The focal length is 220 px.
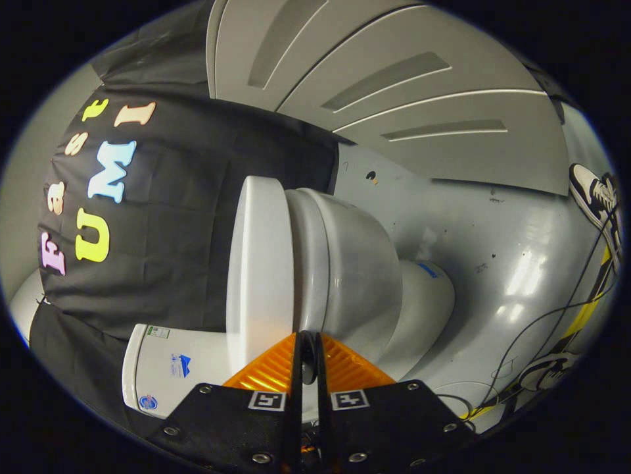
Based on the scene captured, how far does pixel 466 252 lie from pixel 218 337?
60.4cm

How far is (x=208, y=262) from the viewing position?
0.937 metres

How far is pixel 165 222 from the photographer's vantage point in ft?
2.714

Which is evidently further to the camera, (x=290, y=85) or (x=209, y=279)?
(x=209, y=279)

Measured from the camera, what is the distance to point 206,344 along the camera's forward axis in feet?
1.269

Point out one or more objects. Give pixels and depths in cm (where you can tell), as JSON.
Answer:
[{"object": "black cloth wall", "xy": [174, 217], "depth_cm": 84.1}, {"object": "cistern", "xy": [174, 368], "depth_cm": 28.1}, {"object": "grey floor", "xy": [509, 217]}]

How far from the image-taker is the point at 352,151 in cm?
81.6

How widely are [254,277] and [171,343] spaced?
430 millimetres

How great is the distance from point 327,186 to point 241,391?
110.3 centimetres

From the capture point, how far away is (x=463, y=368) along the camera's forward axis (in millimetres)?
290

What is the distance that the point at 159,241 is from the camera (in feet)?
2.718

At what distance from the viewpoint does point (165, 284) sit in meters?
0.865

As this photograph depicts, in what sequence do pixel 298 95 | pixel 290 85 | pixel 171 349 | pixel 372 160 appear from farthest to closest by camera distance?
pixel 372 160 > pixel 171 349 > pixel 298 95 > pixel 290 85

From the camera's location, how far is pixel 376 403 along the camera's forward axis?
0.054m

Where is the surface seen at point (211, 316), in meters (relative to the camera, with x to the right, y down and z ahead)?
(-0.553, 0.484, 0.981)

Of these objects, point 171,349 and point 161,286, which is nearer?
point 171,349

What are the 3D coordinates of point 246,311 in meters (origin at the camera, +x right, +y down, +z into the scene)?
(-0.045, 0.054, 0.126)

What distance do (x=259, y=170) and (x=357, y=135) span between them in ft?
2.359
